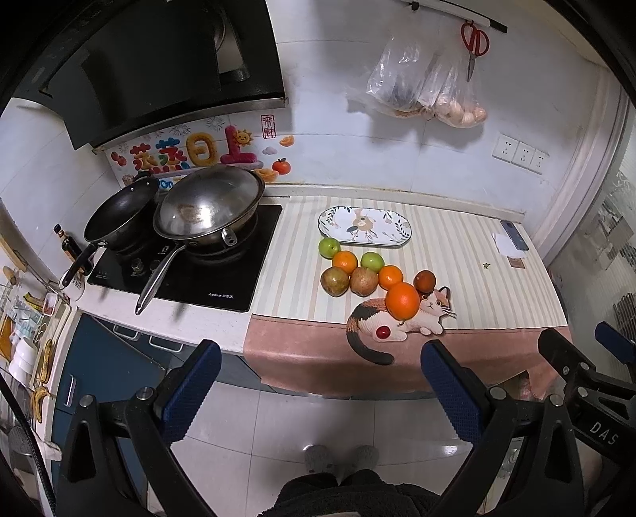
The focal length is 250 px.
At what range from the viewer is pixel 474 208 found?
2.517ft

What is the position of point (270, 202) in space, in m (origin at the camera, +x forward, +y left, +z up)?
(0.812, 0.171, 0.234)

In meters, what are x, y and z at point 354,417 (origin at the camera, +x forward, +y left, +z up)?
(1.030, -0.171, -0.724)

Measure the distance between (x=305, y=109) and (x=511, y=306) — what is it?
81.7 centimetres

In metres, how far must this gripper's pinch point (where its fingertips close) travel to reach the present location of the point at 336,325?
0.409

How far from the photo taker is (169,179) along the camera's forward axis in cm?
79.6

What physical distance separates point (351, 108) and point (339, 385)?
74.0 cm

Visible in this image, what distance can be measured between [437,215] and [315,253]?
1.518ft

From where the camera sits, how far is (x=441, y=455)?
2.798 feet

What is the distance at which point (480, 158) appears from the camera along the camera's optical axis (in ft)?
2.023

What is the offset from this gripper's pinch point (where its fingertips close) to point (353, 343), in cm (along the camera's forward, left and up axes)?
(37.0, -7.2, -12.2)

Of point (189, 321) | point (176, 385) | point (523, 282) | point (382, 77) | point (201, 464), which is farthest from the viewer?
point (201, 464)

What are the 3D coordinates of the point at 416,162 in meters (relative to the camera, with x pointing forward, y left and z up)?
(0.688, -0.312, 0.344)

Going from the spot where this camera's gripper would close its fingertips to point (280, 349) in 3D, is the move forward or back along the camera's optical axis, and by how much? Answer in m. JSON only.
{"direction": "forward", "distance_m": 0.363}

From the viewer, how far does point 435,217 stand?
76.0 cm

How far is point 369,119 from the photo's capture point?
59.5 centimetres

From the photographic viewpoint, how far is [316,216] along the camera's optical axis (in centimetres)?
75.7

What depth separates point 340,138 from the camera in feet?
2.157

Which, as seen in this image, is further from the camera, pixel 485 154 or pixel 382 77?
pixel 485 154

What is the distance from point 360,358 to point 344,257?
24.3cm

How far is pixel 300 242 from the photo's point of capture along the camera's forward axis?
0.689m

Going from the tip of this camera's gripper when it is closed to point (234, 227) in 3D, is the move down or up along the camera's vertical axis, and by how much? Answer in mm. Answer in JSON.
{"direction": "up", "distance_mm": 134}

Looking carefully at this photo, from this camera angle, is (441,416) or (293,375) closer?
(293,375)

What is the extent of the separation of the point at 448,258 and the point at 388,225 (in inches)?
8.31

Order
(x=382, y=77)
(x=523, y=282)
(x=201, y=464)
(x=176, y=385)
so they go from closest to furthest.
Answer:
(x=176, y=385) < (x=382, y=77) < (x=523, y=282) < (x=201, y=464)

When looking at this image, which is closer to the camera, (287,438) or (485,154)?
(485,154)

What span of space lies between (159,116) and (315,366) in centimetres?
82.2
